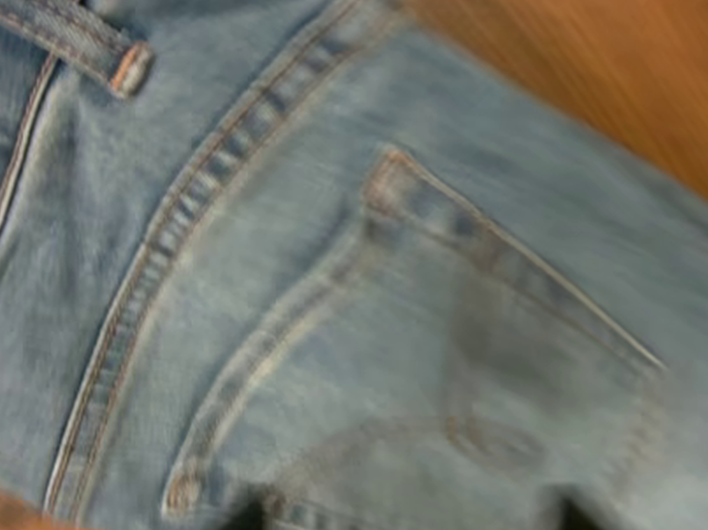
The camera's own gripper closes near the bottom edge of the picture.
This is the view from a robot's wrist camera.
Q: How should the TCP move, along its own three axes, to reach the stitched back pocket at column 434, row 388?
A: Right 0.7 centimeters / down 5.3 centimeters / forward 11.7 centimeters.
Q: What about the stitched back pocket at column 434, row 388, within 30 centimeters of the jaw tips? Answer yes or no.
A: Yes.
